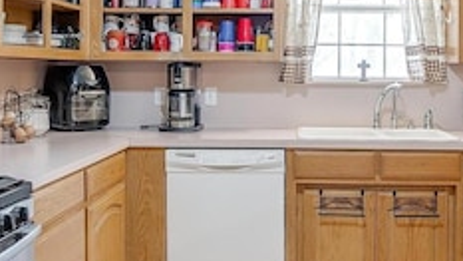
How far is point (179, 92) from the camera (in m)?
3.438
